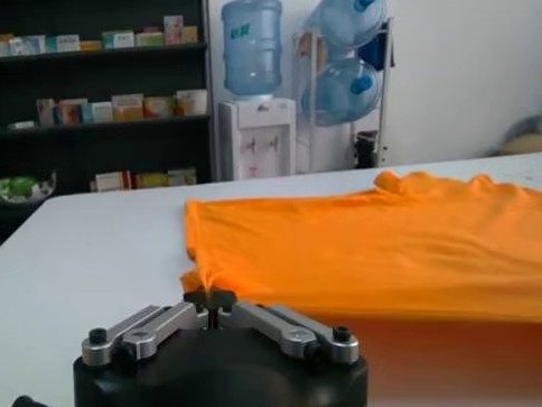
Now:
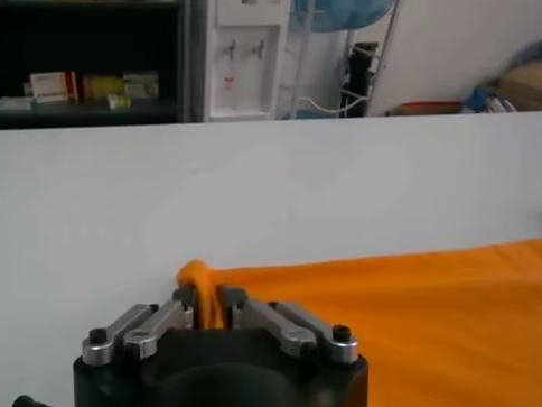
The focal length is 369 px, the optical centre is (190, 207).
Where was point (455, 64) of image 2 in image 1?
[453, 142]
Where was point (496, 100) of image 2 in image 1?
hidden
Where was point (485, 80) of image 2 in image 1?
[484, 151]
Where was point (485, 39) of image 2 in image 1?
[475, 120]
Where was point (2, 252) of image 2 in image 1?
[128, 232]
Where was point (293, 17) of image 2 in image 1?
[301, 117]
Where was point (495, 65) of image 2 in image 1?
[492, 140]
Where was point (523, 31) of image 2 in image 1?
[508, 112]
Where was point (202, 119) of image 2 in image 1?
hidden
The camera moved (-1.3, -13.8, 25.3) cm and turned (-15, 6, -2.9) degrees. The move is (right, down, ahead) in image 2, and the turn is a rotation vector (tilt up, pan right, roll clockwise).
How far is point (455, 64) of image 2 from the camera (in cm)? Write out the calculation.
In image 1: (453, 142)
Lens distortion: small
Corrected for the turn = (453, 142) rotated by (15, -6, 2.9) degrees = (421, 57)
Shift in x = 421 - 455 = -34 px
Pixels from centre = 421 - 190 = 231 px
Depth = (focal length × move right - pixels from centre × move ahead) / shift = (369 × (-1.3) - 231 × 25.3) / (-34) = (-479.7 - 5844.3) / (-34) = -6324 / (-34) = 186.0 cm
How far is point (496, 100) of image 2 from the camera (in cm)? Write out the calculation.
In image 1: hidden, so can't triangulate
Depth ≈ 171.6 cm
